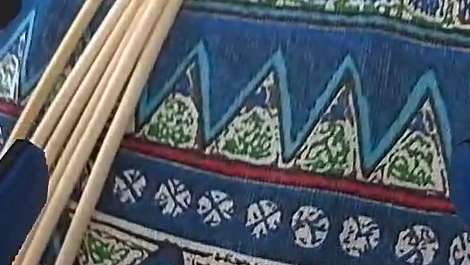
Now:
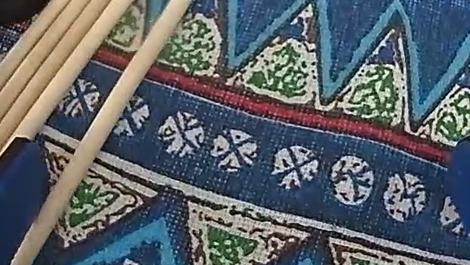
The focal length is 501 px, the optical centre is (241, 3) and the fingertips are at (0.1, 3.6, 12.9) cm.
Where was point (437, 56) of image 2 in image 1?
[388, 104]
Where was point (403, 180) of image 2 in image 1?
[357, 221]
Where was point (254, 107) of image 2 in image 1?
[229, 170]
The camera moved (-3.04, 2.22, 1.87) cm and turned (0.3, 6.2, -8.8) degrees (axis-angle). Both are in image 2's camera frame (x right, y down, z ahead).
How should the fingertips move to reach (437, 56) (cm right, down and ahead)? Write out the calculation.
In image 1: (388, 104)
Lens distortion: noticeable, but triangulation still works here
Without the rotation = (388, 104) rotated by (-0.3, -6.2, 8.8) degrees = (314, 121)
Shift in x = 314 - 437 = -123 px
Pixels from centre = 314 - 241 = 73 px
Depth = (focal length × move right - pixels from centre × move ahead) / shift = (501 × (-3.04) - 73 × 1.87) / (-123) = (-1523.04 - 136.51) / (-123) = -1659.55 / (-123) = 13.5 cm
Right of the camera ≈ 5.6 cm
Down from the camera ≈ 1.5 cm
Offset = (right, down, depth) - fingertips = (5.6, 1.5, 13.5) - (0.1, 3.6, 12.9) = (5.5, -2.1, 0.6) cm
Between the fingers? no
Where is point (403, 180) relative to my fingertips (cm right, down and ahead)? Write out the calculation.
In image 1: (357, 221)
Lens distortion: noticeable, but triangulation still works here
Without the rotation = (357, 221) rotated by (-0.3, -6.2, 8.8) degrees = (267, 232)
Shift in x = 267 - 403 = -136 px
Pixels from centre = 267 - 241 = 26 px
Depth = (focal length × move right - pixels from centre × move ahead) / shift = (501 × (-3.04) - 26 × 1.87) / (-136) = (-1523.04 - 48.62) / (-136) = -1571.66 / (-136) = 11.6 cm
Right of the camera ≈ 4.1 cm
Down from the camera ≈ 4.4 cm
Offset = (right, down, depth) - fingertips = (4.1, 4.4, 11.6) - (0.1, 3.6, 12.9) = (4.0, 0.8, -1.3) cm
Between the fingers? maybe
